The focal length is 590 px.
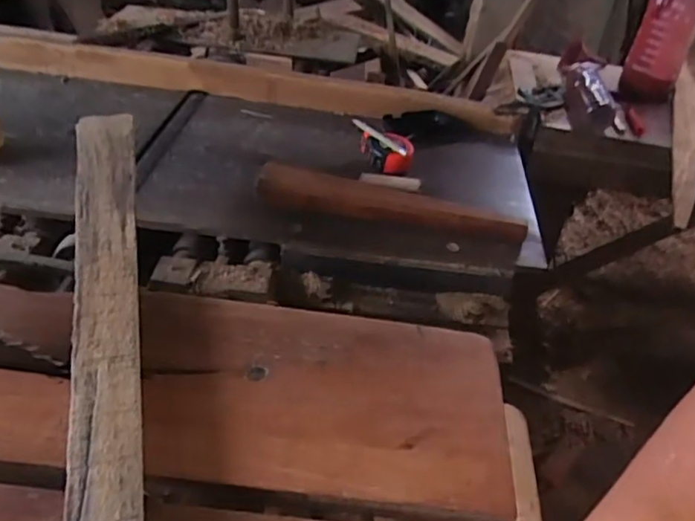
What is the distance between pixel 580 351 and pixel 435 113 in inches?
41.82

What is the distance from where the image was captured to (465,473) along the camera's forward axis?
432 millimetres

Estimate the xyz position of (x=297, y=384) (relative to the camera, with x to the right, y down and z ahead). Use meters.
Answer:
(-0.039, 0.100, 0.486)

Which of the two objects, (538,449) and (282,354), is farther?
(538,449)

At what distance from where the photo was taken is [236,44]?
4.655 feet

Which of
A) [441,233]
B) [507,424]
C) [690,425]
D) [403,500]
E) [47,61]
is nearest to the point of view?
[690,425]

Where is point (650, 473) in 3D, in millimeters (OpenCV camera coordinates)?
(167, 117, 319)

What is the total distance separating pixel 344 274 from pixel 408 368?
252 millimetres

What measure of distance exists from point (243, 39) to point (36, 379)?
112.2 centimetres

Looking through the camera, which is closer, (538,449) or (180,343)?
(180,343)

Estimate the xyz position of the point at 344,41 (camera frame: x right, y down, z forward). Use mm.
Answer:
(-5, -568, 1519)

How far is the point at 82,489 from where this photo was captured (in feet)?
1.27

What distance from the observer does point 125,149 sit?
0.70m

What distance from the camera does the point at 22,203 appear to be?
0.75 meters

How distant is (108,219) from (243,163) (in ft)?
0.99

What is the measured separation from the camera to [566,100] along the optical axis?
5.087 ft

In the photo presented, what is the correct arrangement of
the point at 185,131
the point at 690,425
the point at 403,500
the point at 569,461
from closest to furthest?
the point at 690,425, the point at 403,500, the point at 185,131, the point at 569,461

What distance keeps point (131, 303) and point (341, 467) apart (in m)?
0.23

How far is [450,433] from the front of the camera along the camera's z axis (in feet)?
1.50

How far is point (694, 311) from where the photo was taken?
1936mm

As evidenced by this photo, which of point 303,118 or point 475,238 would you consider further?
point 303,118

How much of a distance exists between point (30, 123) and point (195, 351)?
60.6 cm

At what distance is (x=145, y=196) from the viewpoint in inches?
31.03
